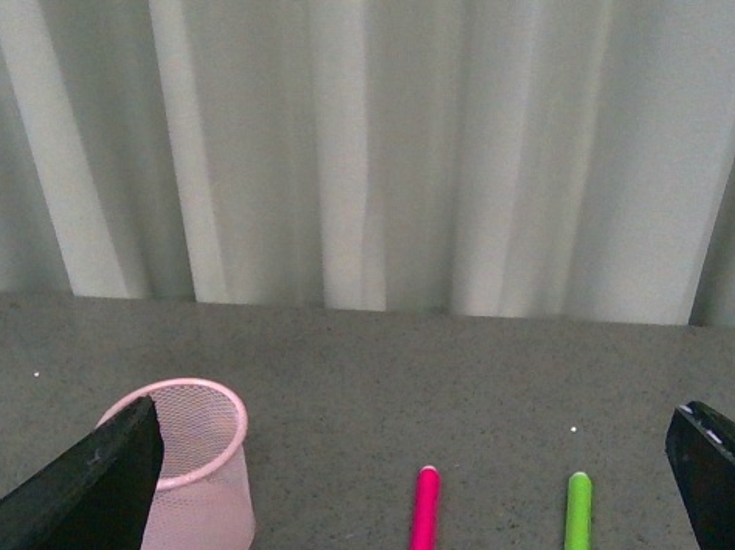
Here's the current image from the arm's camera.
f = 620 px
Q1. What's the straight-line gap from fingertip to the green pen at (579,488)? Measure in m.
A1. 0.380

Q2. Along the gripper's pointing direction, how far is the fingertip plane from the pink pen at (427,485)? Measure in m.
A2. 0.229

Q3. Say the move that gets the fingers lined up with the pink pen at (427,485). Measure in m. Count right and down as positive.
A3. [0.043, 0.274]

